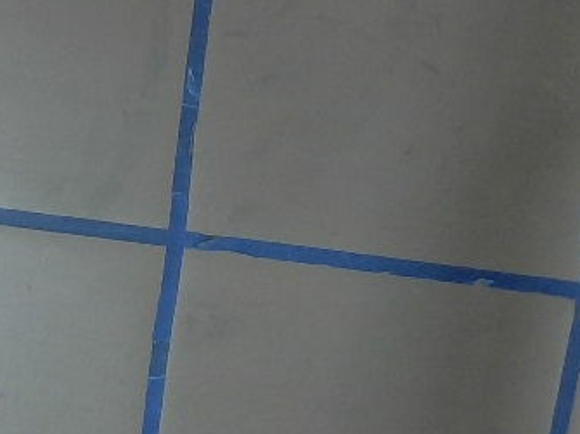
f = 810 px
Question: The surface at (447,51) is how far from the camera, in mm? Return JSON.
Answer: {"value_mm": 458}

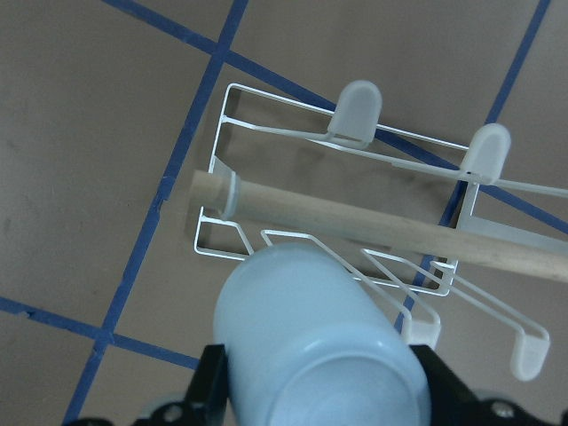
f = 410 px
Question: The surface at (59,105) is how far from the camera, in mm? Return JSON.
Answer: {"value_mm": 297}

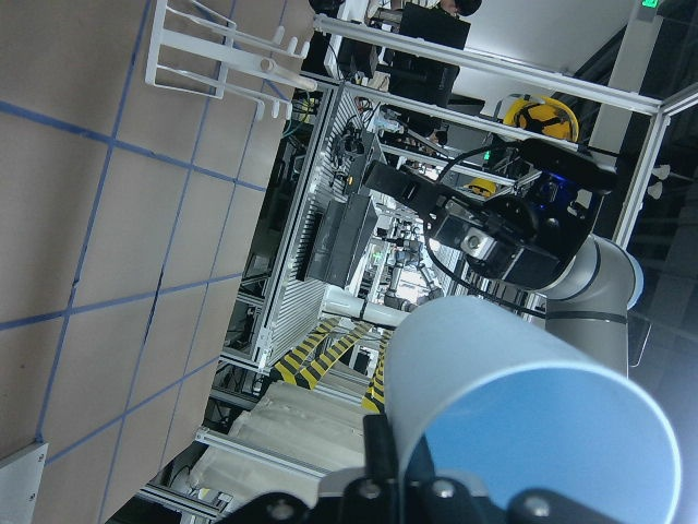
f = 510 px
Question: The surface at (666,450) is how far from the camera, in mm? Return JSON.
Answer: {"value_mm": 142}

